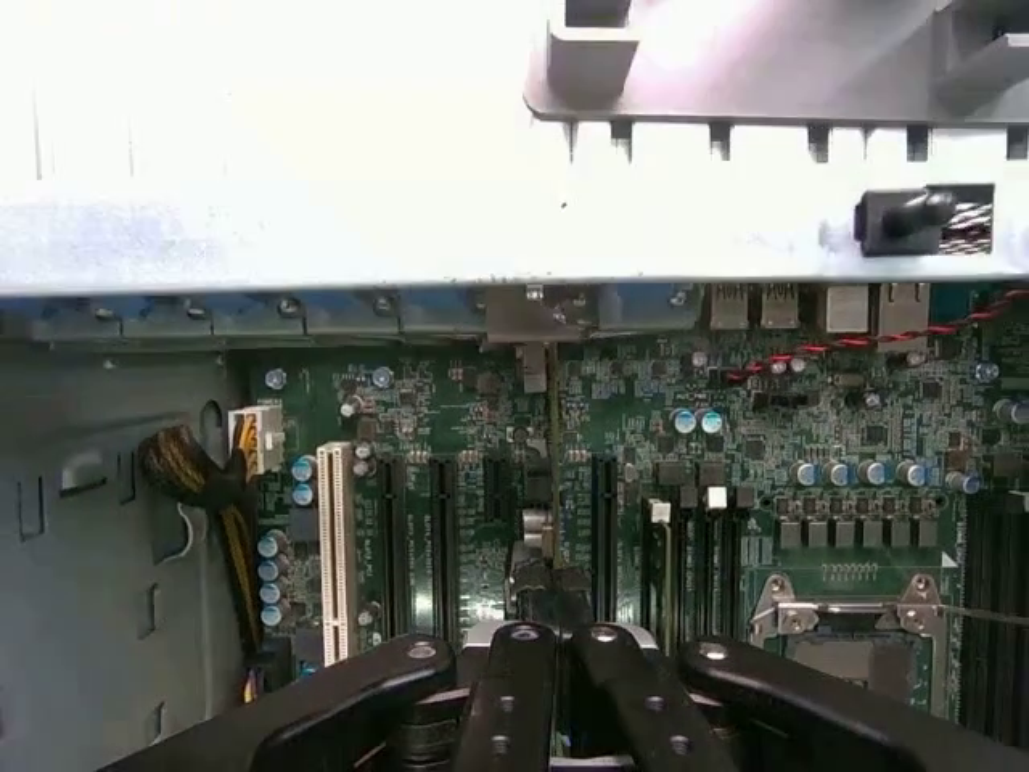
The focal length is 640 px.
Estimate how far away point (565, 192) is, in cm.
8.9
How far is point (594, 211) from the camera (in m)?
0.09
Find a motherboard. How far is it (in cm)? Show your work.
Position in the image: (780, 507)
Edge pixels: (285, 465), (968, 510)
Size in pixels = sqrt((968 - 285)^2 + (510 - 465)^2) = 684 px
Real size: about 26.2 cm
Distance from the camera = focal length * real size / size in pixels = 640 * 26.2 / 684 = 24.5 cm
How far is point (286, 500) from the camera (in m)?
0.24
